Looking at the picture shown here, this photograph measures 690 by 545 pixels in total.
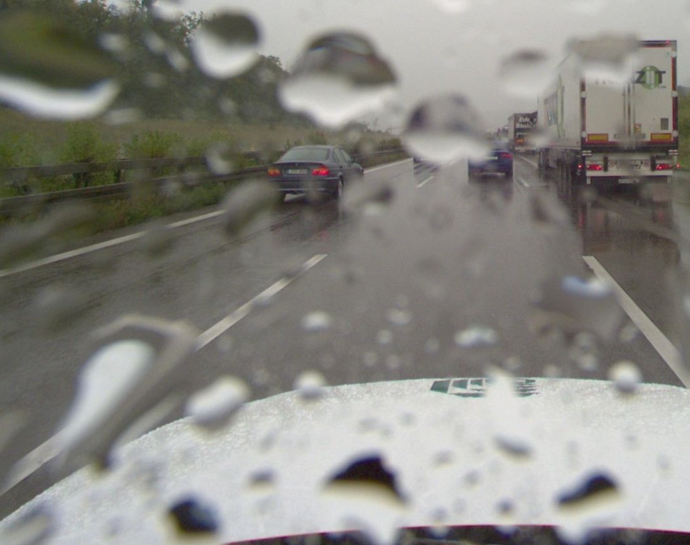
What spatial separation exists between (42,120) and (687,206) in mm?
57713

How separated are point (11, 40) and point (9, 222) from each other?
276 ft

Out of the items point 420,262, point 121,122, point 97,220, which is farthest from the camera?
point 121,122

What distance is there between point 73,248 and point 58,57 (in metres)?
79.3

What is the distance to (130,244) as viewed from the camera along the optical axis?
1073 centimetres

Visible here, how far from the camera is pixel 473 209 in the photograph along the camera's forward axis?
77.8 feet

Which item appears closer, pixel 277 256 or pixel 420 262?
pixel 420 262

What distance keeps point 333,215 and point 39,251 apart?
6619 millimetres

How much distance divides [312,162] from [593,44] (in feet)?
25.7

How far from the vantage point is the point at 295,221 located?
52.1 feet

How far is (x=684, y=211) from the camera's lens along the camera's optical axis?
15.3m

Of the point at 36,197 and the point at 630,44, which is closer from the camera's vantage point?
the point at 36,197

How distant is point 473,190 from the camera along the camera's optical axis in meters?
23.6

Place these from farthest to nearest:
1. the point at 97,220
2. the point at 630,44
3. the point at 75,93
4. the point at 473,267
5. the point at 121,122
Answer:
the point at 75,93
the point at 121,122
the point at 630,44
the point at 97,220
the point at 473,267

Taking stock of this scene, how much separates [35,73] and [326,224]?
79.2 meters

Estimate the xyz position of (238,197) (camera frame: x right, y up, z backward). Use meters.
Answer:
(-2.82, 2.16, -18.89)

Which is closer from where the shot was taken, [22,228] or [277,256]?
[22,228]

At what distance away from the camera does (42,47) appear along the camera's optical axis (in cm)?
8339

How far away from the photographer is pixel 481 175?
23406mm

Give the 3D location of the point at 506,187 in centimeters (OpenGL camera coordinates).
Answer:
(610, 307, -2331)

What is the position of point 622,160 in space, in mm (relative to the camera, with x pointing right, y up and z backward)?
(7327, 2776, -15742)

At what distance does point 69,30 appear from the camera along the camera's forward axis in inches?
3162

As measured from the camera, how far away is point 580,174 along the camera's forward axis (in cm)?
1816
